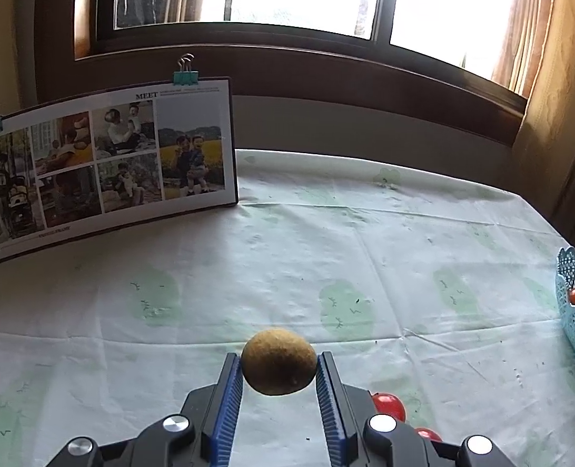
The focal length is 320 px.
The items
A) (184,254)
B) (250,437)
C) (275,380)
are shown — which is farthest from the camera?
(184,254)

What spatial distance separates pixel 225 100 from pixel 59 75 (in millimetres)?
552

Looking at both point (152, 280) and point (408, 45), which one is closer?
point (152, 280)

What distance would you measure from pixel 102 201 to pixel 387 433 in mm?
317

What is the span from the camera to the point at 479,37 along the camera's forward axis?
733mm

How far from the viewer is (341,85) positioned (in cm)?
68.3

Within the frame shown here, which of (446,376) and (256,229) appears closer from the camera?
(446,376)

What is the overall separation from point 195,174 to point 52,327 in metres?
0.207

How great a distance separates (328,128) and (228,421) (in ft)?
2.367

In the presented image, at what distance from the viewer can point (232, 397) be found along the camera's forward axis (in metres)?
0.090

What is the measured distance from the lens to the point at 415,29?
0.714m

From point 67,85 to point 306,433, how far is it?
0.800m

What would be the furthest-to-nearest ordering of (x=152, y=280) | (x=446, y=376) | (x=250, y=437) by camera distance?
(x=152, y=280), (x=446, y=376), (x=250, y=437)

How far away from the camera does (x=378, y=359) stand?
211 mm

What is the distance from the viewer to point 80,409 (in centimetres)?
14.6

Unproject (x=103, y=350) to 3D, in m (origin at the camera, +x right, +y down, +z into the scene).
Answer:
(-0.127, 0.077, 0.186)

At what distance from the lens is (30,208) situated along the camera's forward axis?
248 millimetres

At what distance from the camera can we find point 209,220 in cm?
33.0

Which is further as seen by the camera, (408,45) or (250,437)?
(408,45)

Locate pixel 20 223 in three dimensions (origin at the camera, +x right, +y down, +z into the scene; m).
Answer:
(-0.267, -0.022, 0.244)

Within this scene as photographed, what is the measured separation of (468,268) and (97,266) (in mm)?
378

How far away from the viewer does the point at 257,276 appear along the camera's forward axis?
0.268 m

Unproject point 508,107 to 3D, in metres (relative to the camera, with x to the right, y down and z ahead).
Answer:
(0.657, -0.404, 0.754)
